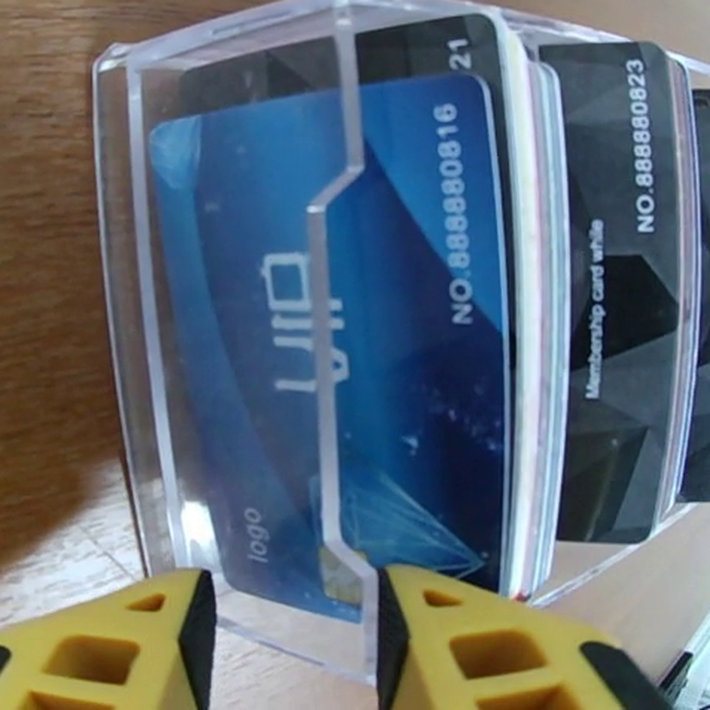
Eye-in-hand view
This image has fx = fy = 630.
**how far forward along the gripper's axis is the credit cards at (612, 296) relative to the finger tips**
0.5 inches.

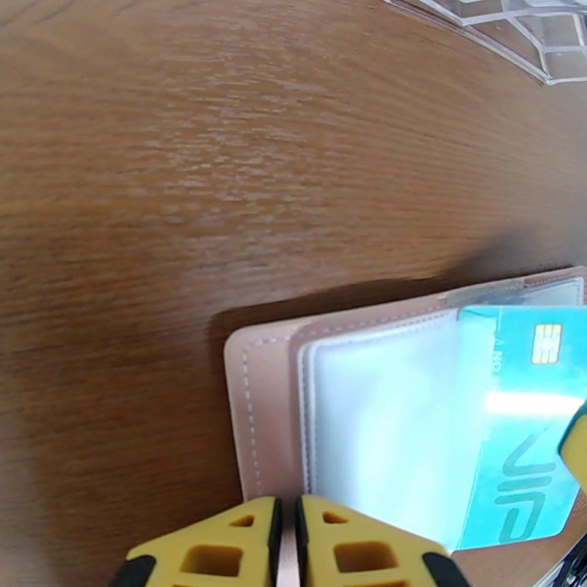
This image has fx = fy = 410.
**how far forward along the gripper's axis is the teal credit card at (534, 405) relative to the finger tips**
0.4 inches.

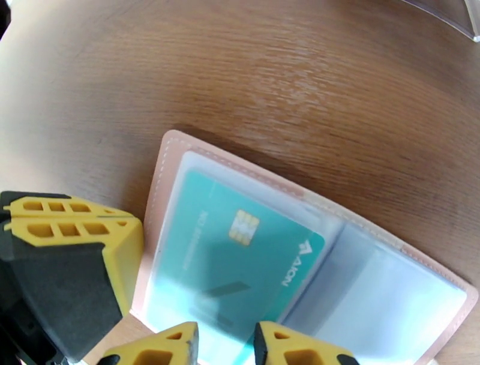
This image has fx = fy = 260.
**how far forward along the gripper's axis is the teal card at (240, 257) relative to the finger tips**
0.7 inches.

